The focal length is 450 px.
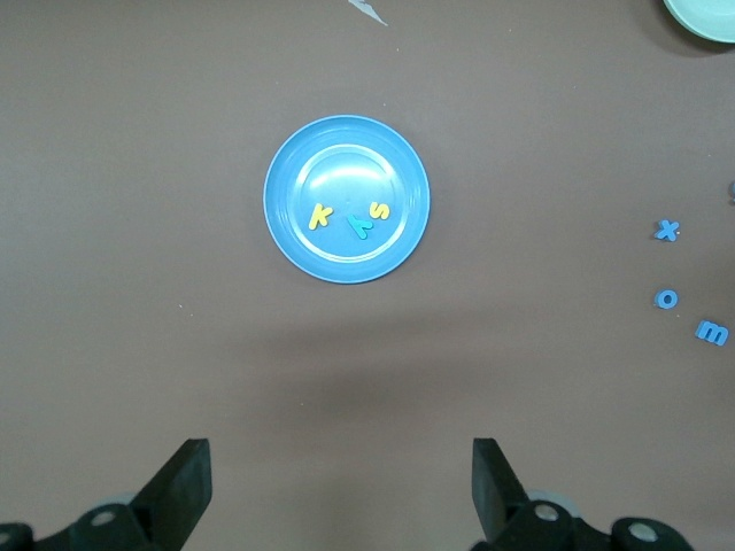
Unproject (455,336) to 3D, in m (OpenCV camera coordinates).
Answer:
(0.109, 0.073, 0.575)

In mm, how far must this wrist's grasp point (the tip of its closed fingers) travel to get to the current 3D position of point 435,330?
420

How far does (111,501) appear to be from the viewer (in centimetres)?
60.1

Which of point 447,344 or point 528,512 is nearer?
point 528,512

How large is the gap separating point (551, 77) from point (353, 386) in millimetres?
457

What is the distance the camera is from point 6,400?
582 millimetres

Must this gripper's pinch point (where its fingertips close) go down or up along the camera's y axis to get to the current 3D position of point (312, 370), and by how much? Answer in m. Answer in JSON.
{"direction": "down", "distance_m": 0.054}

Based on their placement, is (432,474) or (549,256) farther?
(432,474)

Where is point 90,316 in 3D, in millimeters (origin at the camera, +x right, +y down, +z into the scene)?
(-361, 46, 568)

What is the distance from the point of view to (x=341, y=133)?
0.532 m

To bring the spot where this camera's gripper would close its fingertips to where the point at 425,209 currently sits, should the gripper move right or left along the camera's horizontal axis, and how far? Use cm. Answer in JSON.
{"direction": "right", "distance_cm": 7.5}

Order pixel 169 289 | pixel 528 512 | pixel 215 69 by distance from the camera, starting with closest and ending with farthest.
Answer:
pixel 528 512
pixel 215 69
pixel 169 289

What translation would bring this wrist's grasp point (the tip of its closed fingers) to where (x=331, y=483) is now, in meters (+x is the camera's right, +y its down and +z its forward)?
(-0.044, 0.214, 0.437)

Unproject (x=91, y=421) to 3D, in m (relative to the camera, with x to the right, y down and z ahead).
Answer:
(-0.372, 0.188, 0.587)

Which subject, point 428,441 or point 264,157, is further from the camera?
point 428,441

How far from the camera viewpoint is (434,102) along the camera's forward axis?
0.538 metres

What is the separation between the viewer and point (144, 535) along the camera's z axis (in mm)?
101

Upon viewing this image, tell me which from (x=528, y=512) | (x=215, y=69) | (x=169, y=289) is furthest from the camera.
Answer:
(x=169, y=289)

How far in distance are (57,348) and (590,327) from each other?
69.3 centimetres

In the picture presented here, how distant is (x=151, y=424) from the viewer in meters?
0.588

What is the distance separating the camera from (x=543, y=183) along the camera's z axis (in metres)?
0.551

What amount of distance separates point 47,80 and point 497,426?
2.329ft

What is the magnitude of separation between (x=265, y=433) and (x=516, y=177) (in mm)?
462

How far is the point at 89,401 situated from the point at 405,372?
0.420 m

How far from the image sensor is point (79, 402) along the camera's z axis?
0.583m

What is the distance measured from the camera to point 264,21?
0.524 metres

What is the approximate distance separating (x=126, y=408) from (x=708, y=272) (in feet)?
2.553
